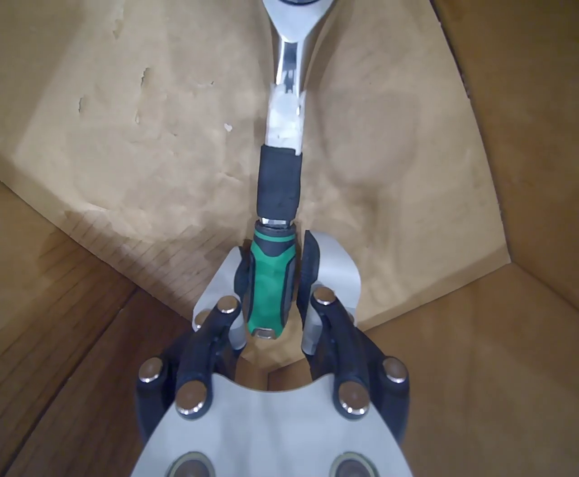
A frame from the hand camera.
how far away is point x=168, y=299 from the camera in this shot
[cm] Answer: Roughly 15.8 cm from the viewpoint.
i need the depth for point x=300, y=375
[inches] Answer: The depth is 7.1 in.
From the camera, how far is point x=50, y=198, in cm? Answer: 11.7 cm.
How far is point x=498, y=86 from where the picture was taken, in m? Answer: Close to 0.076 m.
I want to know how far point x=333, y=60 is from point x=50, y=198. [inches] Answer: It's about 6.5 in.
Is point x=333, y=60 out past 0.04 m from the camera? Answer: yes
